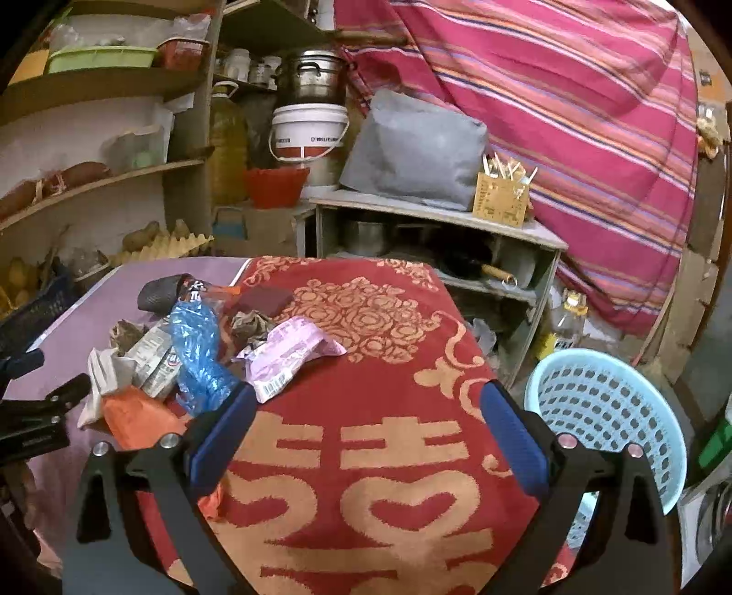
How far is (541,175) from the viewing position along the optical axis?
0.857 meters

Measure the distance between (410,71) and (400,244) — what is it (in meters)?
0.727

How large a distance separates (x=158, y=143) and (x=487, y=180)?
0.962 m

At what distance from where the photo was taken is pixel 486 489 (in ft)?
0.534

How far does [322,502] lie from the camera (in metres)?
0.156

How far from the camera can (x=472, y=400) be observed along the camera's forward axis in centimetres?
24.3

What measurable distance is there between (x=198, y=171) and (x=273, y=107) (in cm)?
42.5

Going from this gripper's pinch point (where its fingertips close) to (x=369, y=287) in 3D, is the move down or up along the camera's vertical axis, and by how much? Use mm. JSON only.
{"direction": "up", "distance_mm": 58}

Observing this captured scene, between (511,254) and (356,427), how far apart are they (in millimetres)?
808

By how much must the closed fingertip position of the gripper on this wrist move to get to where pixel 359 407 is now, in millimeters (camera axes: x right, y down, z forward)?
(-8, 58, 108)

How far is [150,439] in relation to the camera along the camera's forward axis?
16.1 centimetres

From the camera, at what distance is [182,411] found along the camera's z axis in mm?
204

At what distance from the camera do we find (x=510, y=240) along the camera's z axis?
2.683 feet

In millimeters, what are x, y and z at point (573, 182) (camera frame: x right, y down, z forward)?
(819, -467, 823)

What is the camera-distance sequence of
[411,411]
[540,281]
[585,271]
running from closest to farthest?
1. [411,411]
2. [540,281]
3. [585,271]

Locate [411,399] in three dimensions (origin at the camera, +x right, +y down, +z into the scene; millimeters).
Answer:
(40, 91, 248)

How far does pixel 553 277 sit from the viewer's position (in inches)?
27.59

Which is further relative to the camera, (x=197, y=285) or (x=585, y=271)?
(x=585, y=271)

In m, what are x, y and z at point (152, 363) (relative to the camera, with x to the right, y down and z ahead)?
(-0.219, 0.064, 0.221)

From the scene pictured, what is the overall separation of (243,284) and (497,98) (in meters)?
1.068

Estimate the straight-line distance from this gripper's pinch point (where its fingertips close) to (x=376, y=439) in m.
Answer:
0.109

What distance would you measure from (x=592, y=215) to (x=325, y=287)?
112.8cm

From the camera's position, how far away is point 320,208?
2.746 feet

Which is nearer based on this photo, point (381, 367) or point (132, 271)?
point (381, 367)

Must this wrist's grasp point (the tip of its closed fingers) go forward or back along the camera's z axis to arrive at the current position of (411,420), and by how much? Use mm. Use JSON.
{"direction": "forward", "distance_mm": 97}

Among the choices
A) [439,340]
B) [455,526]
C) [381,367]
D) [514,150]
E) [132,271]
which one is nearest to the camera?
[455,526]

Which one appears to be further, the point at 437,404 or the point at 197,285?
the point at 197,285
